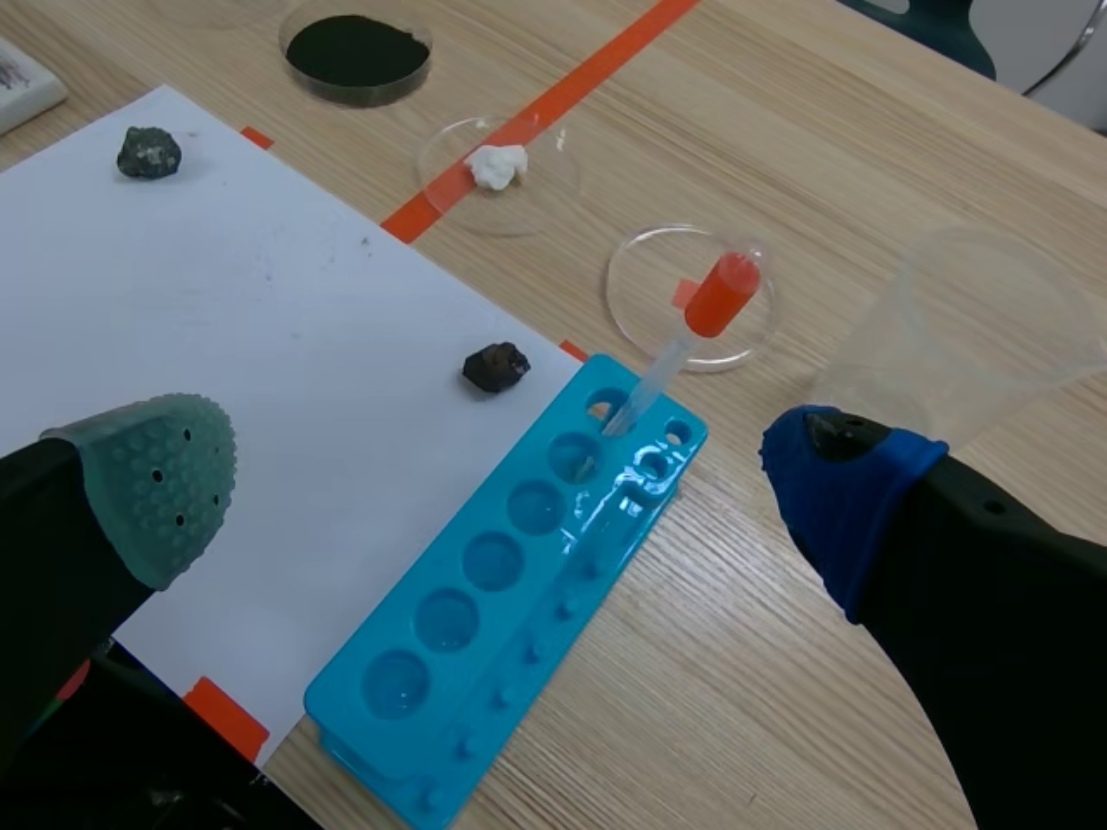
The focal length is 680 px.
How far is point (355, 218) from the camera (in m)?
0.352
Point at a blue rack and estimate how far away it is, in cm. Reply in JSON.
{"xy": [521, 606], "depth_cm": 20.3}
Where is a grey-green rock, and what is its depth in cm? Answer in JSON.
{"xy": [149, 154], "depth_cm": 33.3}
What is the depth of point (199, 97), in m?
0.378
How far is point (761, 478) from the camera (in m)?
0.314
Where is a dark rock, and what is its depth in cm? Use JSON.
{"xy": [497, 363], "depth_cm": 30.1}
